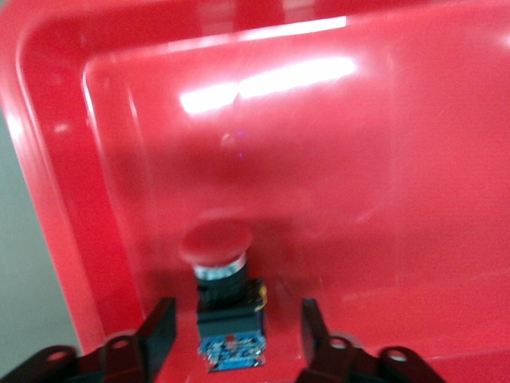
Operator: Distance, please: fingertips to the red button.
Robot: ~1.5 cm
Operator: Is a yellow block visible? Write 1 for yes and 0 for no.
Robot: 0
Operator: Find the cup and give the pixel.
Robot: The camera can't see the cup from here.
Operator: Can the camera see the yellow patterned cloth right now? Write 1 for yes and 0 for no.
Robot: 0
